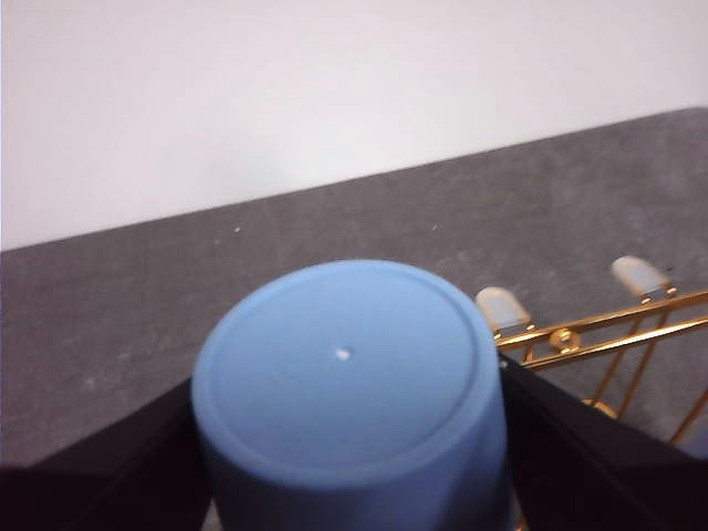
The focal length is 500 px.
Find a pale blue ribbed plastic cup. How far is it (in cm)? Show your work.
Pixel: (347, 389)
Edges: (194, 398), (500, 393)
Span in the image = sqrt((500 - 194)^2 + (398 - 393)^2) = 306 px
True span ≈ 5.4 cm
Distance from the camera = focal length * true span / span in the image = 500 * 5.4 / 306 = 8.8 cm
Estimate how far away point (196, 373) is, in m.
0.09
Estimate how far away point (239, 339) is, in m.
0.10
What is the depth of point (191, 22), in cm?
47.6
